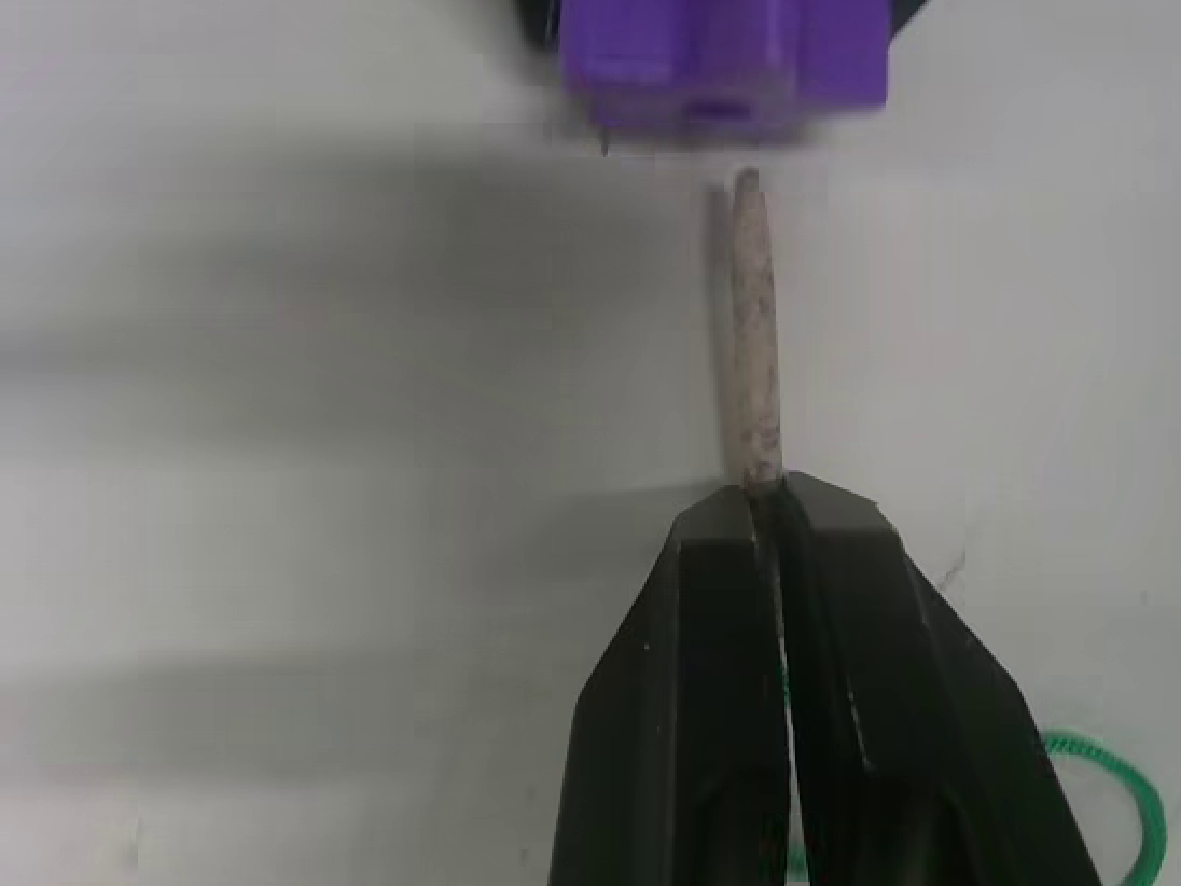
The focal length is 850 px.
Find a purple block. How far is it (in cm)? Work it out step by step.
Location: (701, 22)
Endpoints: (561, 24), (888, 24)
Apparent size = 888 - 561 = 327 px
True size ≈ 3.2 cm
Depth = focal length · true size / apparent size = 850 · 3.2 / 327 = 8.3 cm
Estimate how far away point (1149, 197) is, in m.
0.110
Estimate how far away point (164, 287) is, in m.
0.097
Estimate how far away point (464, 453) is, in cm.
10.3
